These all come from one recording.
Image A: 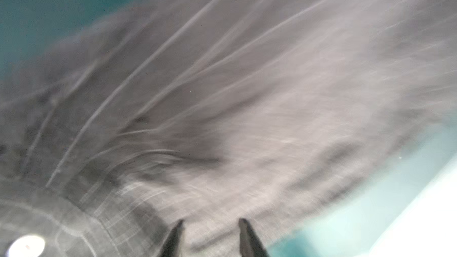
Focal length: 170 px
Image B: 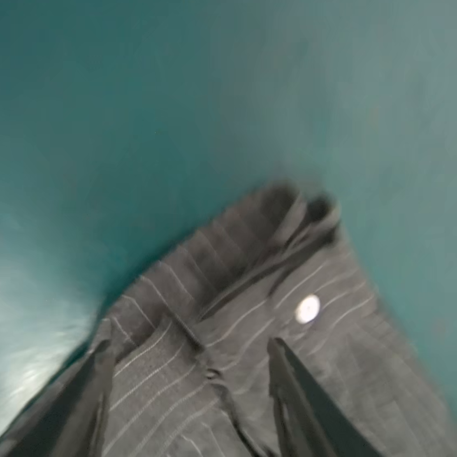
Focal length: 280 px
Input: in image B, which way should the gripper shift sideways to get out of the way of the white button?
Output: left
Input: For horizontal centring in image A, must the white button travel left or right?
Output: right
